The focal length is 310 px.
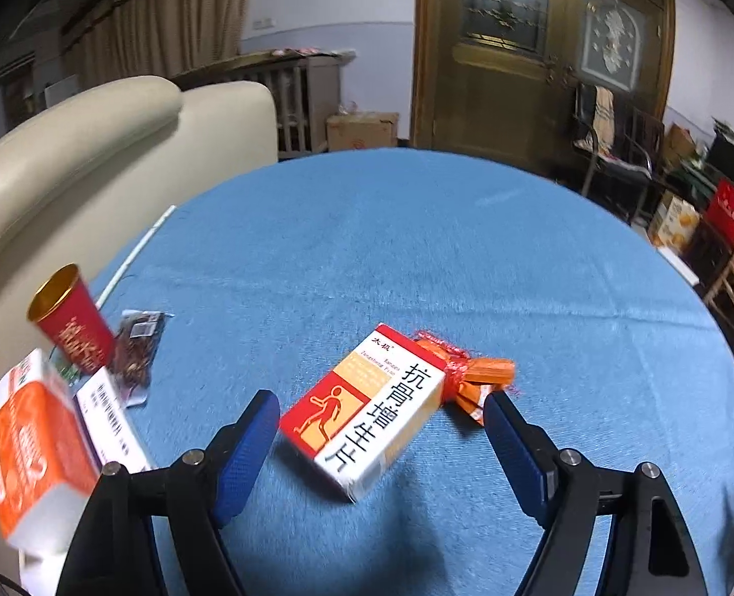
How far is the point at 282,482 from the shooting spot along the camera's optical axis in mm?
149

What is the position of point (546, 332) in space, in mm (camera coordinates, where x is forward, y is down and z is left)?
(225, 27, -149)

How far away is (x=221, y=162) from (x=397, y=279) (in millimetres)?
478

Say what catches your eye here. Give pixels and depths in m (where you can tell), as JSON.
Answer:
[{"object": "cream sofa", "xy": [93, 158]}, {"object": "crumpled orange wrapper", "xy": [473, 372], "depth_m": 0.174}, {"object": "red paper cup", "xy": [75, 319]}, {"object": "orange carton", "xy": [37, 450]}, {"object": "blue tablecloth", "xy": [430, 248], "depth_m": 0.306}, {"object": "dark snack packet", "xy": [138, 352], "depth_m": 0.203}]

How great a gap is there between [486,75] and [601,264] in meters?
2.289

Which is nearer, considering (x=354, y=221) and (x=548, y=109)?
(x=354, y=221)

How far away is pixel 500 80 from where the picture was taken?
176.2 centimetres

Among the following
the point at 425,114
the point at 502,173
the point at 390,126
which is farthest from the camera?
the point at 425,114

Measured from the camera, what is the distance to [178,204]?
435 millimetres

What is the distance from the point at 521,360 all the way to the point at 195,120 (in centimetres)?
61.1

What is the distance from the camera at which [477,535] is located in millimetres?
123

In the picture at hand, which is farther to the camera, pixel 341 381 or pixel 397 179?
pixel 397 179

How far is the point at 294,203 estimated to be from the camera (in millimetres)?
386

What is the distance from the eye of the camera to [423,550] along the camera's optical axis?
0.120 m

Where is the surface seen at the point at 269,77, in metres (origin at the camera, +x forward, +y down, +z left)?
(1.440, -1.326, 0.593)

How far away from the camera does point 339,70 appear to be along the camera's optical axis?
1.850m

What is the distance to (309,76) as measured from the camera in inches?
56.31

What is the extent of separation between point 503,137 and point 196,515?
2696 millimetres
